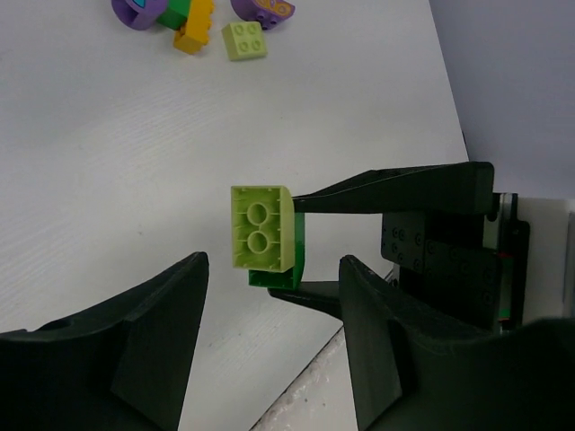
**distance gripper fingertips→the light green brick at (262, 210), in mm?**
52 mm

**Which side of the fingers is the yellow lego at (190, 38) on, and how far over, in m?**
Left 0.078 m

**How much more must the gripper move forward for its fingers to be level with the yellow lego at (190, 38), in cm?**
24.0 cm

